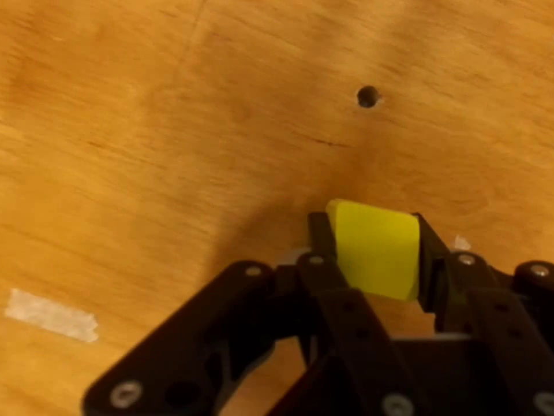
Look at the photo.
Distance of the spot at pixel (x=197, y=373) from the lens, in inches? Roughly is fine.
3 inches
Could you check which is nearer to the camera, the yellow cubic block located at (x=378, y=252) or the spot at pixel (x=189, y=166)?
the yellow cubic block located at (x=378, y=252)
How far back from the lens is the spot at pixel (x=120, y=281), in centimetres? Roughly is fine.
19 centimetres
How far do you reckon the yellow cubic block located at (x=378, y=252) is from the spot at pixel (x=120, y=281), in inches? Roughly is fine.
5 inches
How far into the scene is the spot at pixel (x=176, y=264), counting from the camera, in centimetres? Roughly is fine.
19 centimetres
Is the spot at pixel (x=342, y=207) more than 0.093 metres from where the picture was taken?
yes
